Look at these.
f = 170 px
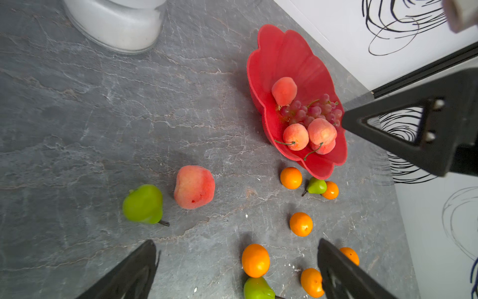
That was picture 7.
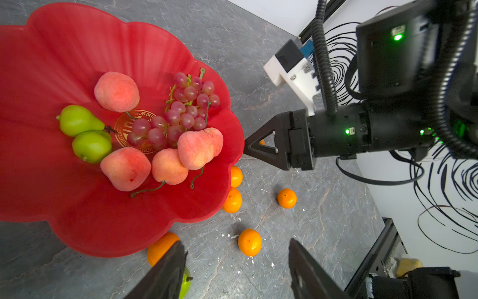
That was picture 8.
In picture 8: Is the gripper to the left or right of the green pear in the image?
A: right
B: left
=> A: right
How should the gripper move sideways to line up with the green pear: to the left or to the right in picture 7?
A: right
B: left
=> B: left
